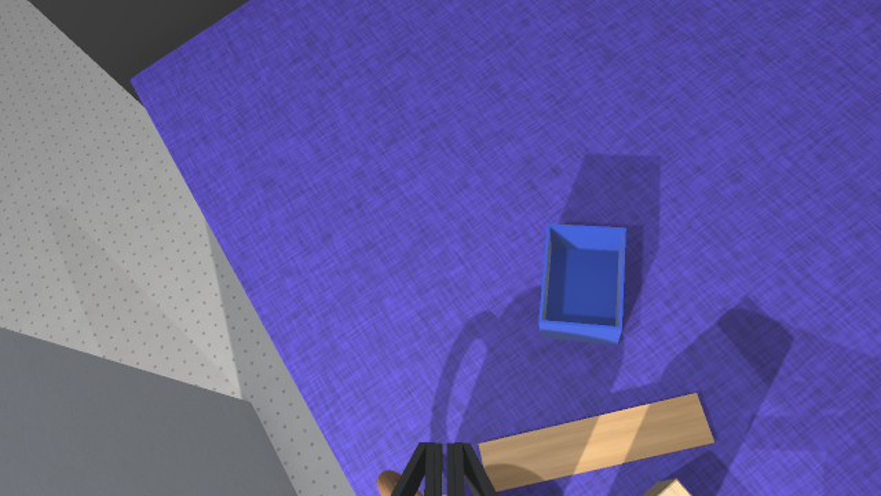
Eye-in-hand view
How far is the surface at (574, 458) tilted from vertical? 90 degrees
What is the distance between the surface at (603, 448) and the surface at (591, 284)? 11.5 centimetres
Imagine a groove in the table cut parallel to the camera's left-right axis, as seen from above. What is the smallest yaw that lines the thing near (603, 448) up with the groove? 12 degrees
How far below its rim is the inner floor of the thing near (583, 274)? 4.2 centimetres
